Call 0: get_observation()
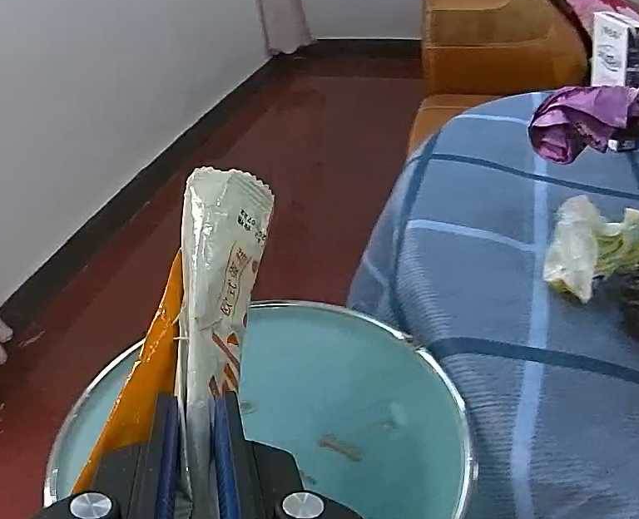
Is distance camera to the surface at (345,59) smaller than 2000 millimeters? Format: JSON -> {"answer": false}
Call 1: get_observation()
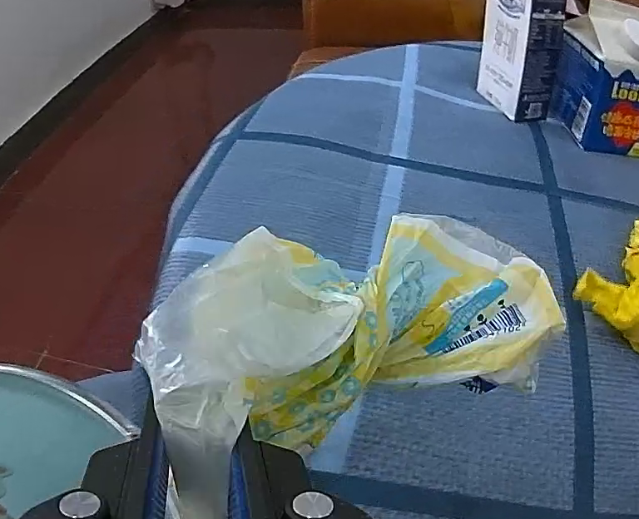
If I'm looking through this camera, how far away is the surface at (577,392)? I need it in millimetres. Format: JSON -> {"answer_mm": 205}
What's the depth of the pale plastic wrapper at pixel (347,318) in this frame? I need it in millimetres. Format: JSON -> {"answer_mm": 129}
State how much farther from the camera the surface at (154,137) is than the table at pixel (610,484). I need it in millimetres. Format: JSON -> {"answer_mm": 1381}
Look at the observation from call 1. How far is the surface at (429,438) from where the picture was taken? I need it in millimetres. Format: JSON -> {"answer_mm": 183}
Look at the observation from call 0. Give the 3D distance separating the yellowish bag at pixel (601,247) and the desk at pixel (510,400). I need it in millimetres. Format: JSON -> {"answer_mm": 123}
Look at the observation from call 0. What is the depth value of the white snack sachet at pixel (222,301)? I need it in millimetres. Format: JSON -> {"answer_mm": 143}
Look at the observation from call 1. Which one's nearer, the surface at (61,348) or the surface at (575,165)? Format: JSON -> {"answer": "surface at (575,165)"}
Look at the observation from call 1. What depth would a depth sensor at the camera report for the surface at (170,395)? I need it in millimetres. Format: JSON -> {"answer_mm": 100}
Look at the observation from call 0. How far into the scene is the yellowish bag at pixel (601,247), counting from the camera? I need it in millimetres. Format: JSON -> {"answer_mm": 292}
